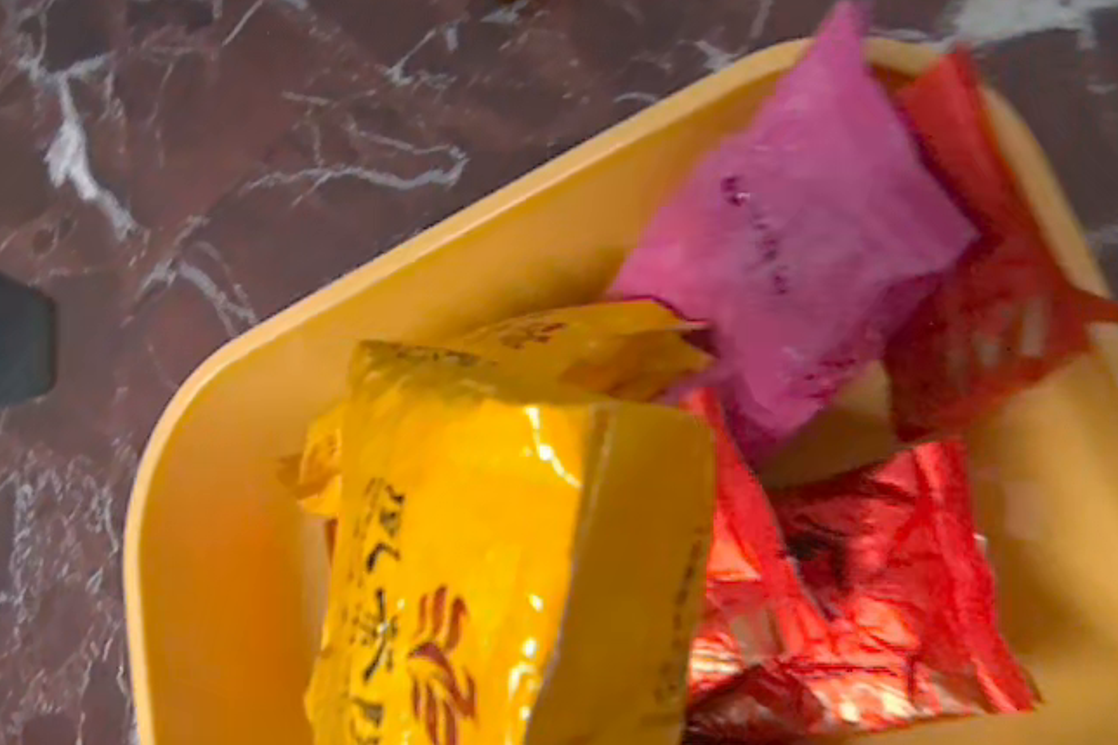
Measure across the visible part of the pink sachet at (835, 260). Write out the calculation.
Physical span ≈ 5.4 cm
Edge pixels: (712, 150), (903, 321)
Span in the image = √((903 - 712)² + (321 - 150)²) = 256 px
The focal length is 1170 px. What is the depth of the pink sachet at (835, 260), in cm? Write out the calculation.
Depth = focal length × physical span / span in the image = 1170 × 5.4 / 256 = 24.7 cm
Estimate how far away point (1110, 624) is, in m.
0.255
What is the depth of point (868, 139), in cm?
22.6
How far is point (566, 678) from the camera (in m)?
0.097
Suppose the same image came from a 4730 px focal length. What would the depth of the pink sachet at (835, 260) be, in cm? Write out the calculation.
Depth = focal length × physical span / span in the image = 4730 × 5.4 / 256 = 99.8 cm
